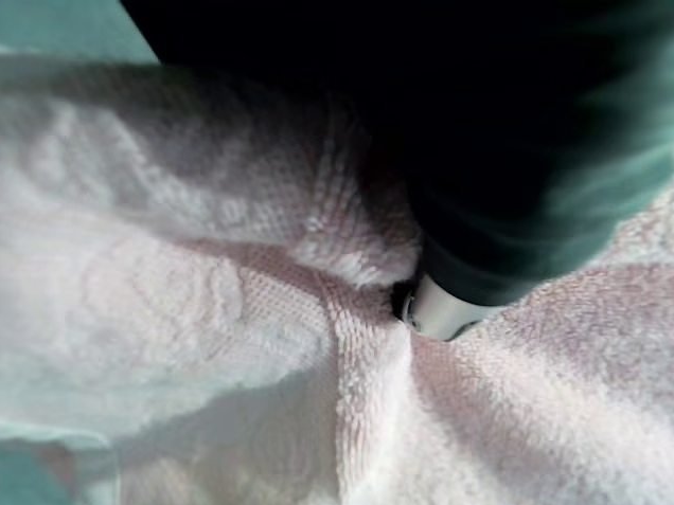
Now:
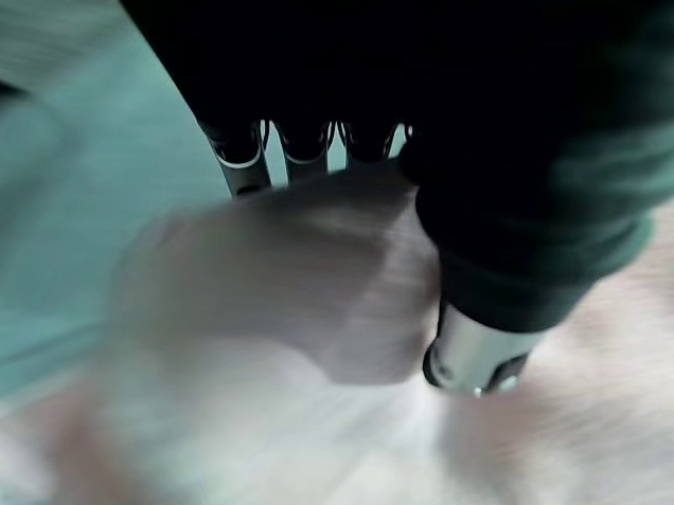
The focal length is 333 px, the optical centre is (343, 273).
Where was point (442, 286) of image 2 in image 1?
on the gripper
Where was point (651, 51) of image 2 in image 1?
on the gripper
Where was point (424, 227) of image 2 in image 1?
on the gripper
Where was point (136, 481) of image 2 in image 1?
out of view
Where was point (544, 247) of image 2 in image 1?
on the gripper
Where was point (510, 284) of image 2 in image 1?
on the gripper
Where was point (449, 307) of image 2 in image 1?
on the gripper
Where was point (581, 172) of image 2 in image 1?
on the gripper
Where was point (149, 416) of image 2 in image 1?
out of view
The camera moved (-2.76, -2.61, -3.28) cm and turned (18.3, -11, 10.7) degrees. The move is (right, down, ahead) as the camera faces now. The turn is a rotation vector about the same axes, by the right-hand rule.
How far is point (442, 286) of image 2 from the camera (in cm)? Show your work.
Same point in image 1: it moves with the camera, so can't triangulate
Depth ≈ 7.5 cm
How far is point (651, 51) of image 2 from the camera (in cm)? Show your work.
Same point in image 1: it moves with the camera, so can't triangulate
Depth ≈ 3.4 cm
